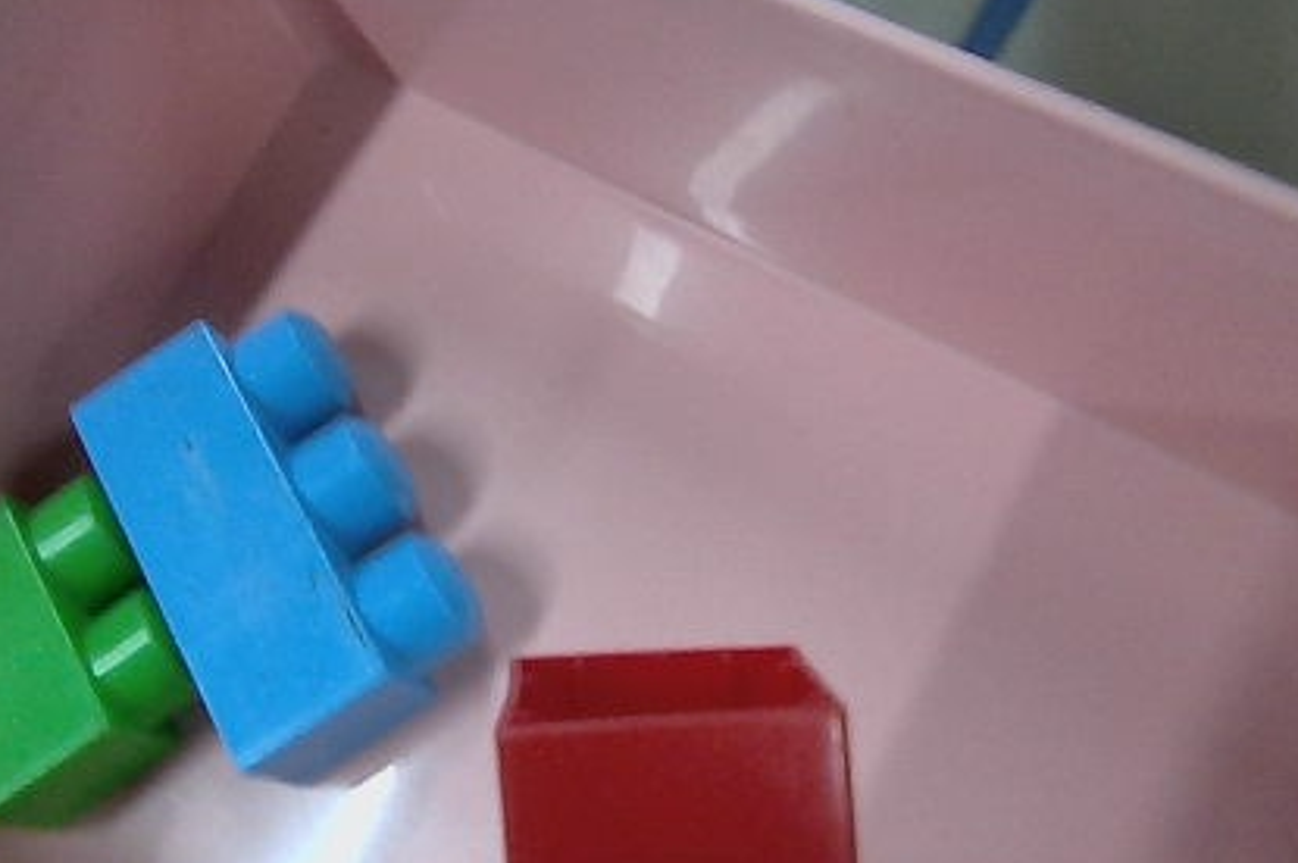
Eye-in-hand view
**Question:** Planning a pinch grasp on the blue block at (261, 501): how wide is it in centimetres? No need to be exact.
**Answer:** 6 cm

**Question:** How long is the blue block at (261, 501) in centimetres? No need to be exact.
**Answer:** 10 cm

